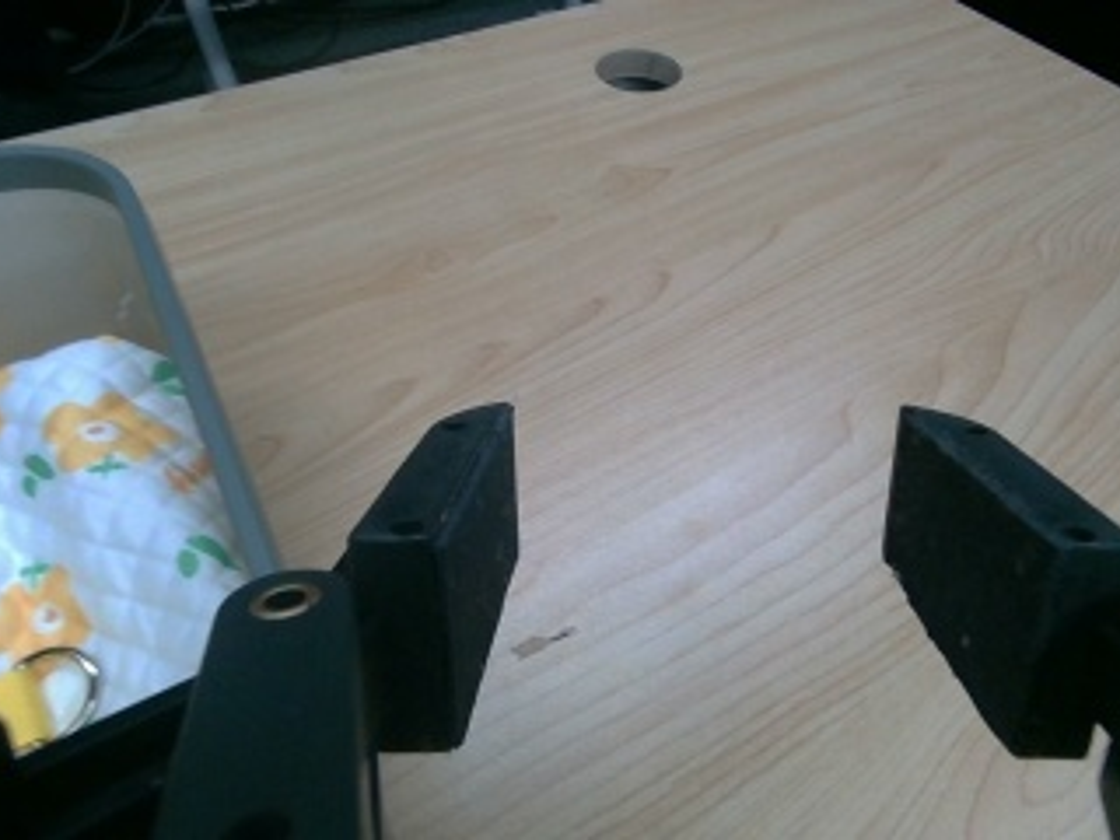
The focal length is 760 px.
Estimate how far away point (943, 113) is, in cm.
42.5
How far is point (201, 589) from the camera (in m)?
0.181
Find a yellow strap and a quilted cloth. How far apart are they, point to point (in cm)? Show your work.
Yellow strap: pixel (26, 712), depth ≈ 17.8 cm
Quilted cloth: pixel (61, 540), depth ≈ 19.2 cm
Difference across the image ≈ 3.8 cm
Depth difference = 19.2 − 17.8 = 1.4 cm
Total distance = √(difference across the image² + depth difference²) = √(3.8² + 1.4²) = 4.0 cm
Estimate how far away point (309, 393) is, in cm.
27.5
